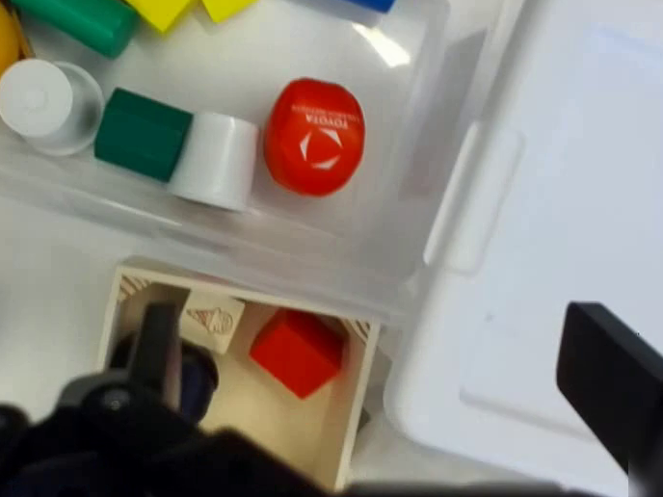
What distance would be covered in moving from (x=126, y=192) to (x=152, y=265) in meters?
0.04

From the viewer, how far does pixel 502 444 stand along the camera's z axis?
0.29 m

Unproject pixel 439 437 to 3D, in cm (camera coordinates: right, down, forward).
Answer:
(4.1, 7.3, 28.2)

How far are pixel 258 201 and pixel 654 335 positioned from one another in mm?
199

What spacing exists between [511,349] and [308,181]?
0.13 meters

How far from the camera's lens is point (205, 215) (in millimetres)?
386

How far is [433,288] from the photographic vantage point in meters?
0.28

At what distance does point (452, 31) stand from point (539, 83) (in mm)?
142

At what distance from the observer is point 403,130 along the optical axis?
40.0 centimetres

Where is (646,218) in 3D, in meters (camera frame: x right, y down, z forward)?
(0.122, -0.012, 0.297)

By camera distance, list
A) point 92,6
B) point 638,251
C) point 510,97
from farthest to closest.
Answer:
point 92,6
point 638,251
point 510,97

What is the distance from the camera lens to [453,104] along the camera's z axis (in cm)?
39.6

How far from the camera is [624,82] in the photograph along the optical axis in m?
0.29

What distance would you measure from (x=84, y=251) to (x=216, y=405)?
11.4cm

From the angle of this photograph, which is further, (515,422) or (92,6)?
(92,6)

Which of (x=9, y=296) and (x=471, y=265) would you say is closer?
(x=471, y=265)

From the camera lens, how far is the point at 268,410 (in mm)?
398

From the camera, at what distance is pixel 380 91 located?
15.60 inches

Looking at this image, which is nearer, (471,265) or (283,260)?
(471,265)

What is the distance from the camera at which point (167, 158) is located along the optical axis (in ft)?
1.15

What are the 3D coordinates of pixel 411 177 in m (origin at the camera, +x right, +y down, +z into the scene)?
(0.043, -0.039, 0.403)

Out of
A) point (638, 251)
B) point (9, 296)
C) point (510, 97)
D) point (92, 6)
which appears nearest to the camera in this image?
point (510, 97)

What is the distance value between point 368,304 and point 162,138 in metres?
0.15
